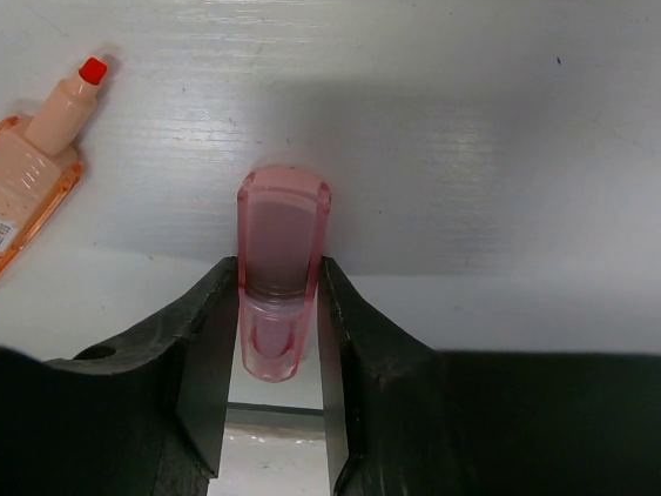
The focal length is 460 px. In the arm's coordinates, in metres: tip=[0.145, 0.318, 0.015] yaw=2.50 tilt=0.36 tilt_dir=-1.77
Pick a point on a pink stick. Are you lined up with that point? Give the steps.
Pink stick: at (283, 219)
Spot straight below the gripper: (277, 269)
Offset right in the image ≈ 0.004 m
Offset up in the image ≈ 0.023 m
Image right, in the arm's axes = (cos(yaw), sin(yaw)) = (cos(2.50), sin(2.50)) = (-0.801, 0.598)
Image up, in the arm's axes = (-sin(yaw), cos(yaw)) = (-0.598, -0.801)
Move = offset right × image right + offset up × image up = 0.004 × (-0.801, 0.598) + 0.023 × (-0.598, -0.801) = (-0.017, -0.016) m
Goal = tip + move = (0.145, 0.318) + (-0.017, -0.016) = (0.128, 0.302) m
Length of the move = √((-0.017)² + (-0.016)²) = 0.023 m
Lined up (within 0.02 m)? 0.023 ≥ 0.02, so no
